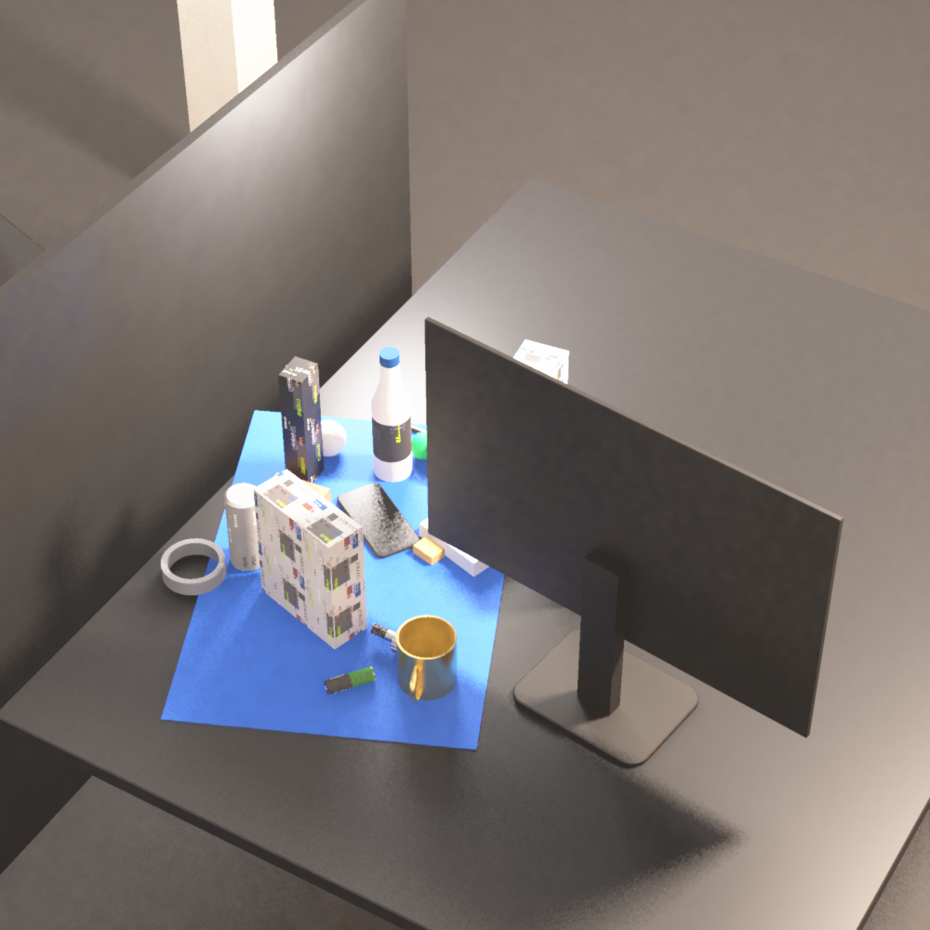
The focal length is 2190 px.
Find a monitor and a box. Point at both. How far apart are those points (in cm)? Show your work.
Monitor: pixel (626, 551), depth ~ 283.1 cm
Box: pixel (311, 558), depth ~ 303.2 cm
Offset in the image plane ~ 42.2 cm
Depth offset = 303.2 - 283.1 = 20.1 cm
Distance = sqrt(offset in the image plane**2 + depth offset**2) = sqrt(42.2**2 + 20.1**2) = 46.7 cm
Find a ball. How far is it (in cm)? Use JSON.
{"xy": [332, 438], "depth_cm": 338.0}
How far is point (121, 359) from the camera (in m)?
3.496
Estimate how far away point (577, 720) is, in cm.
300.2
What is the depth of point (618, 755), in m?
2.955
